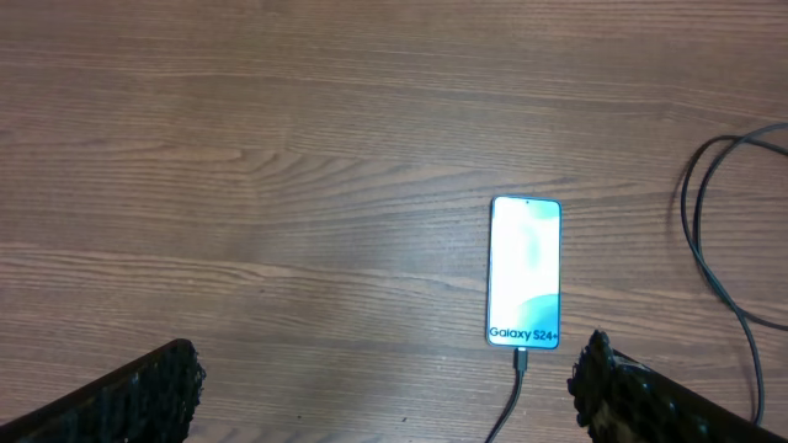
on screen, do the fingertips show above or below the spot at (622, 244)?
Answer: Below
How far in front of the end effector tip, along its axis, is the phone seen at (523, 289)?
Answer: 0.275 meters
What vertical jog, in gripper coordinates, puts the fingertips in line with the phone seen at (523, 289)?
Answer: 0.176 meters down
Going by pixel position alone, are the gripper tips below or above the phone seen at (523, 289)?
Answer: Below
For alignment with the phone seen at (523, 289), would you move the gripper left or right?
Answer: Right
